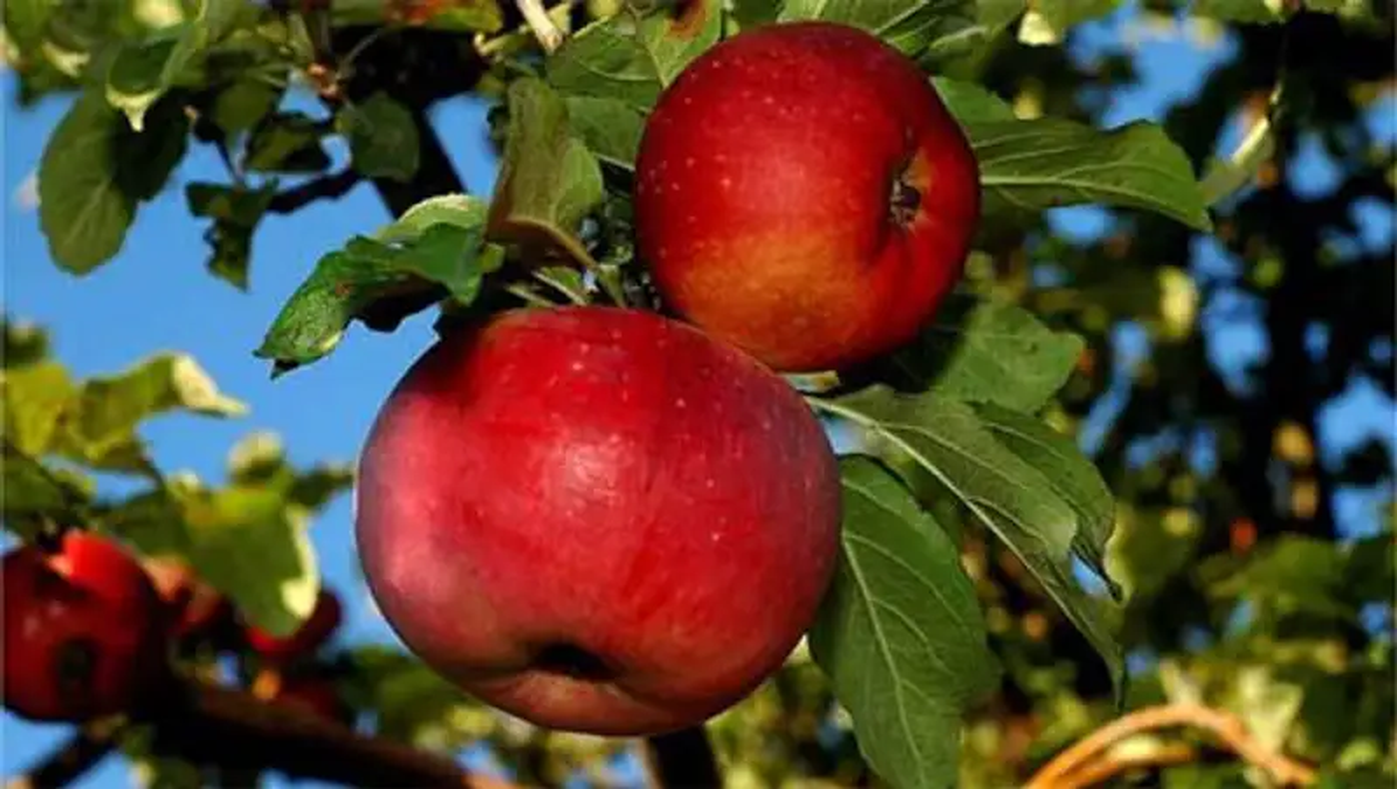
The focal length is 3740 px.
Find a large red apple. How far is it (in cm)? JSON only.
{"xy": [598, 517], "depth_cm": 61.8}
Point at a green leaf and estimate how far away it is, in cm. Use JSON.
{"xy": [987, 491], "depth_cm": 67.1}
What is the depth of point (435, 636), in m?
0.638
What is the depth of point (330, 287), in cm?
61.7
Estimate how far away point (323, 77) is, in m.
0.828
